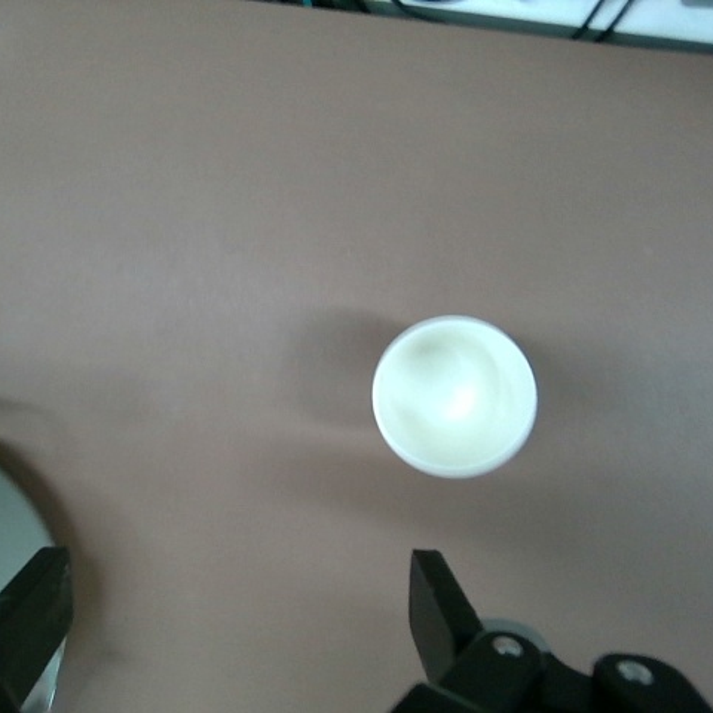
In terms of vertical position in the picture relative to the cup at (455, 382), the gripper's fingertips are further down.
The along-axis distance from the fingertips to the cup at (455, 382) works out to 8 inches.
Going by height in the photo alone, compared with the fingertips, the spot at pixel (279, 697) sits lower.
